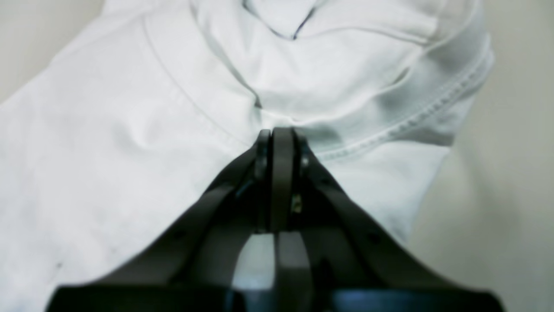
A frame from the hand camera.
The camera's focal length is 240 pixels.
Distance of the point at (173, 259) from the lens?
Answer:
2.1 inches
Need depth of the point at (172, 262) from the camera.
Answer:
2.1 inches
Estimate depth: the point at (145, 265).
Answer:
2.1 inches
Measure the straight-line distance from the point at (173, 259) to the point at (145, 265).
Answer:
0.2 inches
